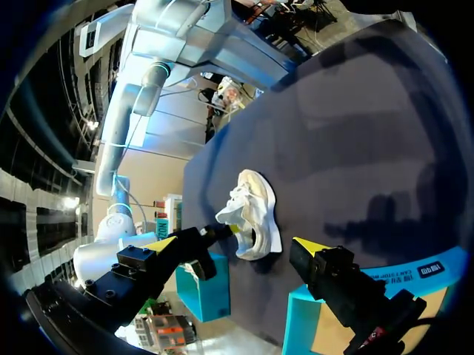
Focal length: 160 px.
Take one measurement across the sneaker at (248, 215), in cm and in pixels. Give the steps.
Physical size: about 14.8 cm
Opposite edges: (224, 223), (274, 207)
Apparent size = sqrt((274 - 224)^2 + (223 - 207)^2) = 52 px
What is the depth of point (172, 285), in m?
2.202
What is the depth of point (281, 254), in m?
0.399
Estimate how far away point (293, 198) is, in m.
0.403
